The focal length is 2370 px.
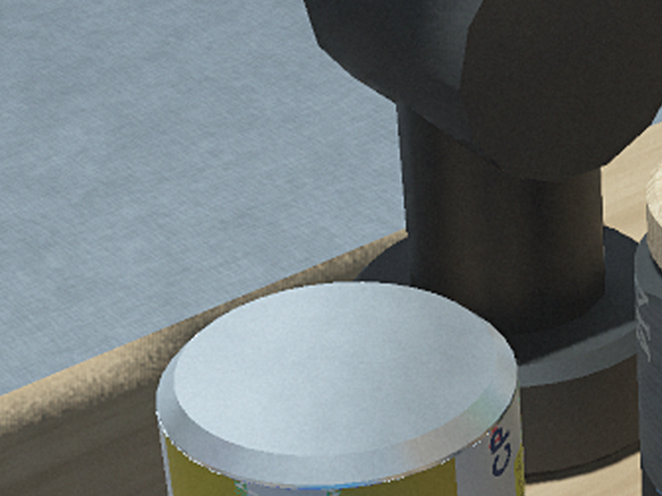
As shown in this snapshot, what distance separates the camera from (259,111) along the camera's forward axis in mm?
2544

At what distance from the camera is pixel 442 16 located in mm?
572

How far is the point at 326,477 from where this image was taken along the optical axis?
454mm

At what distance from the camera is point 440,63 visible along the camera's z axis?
0.575m

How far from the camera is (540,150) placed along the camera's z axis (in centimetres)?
59.0
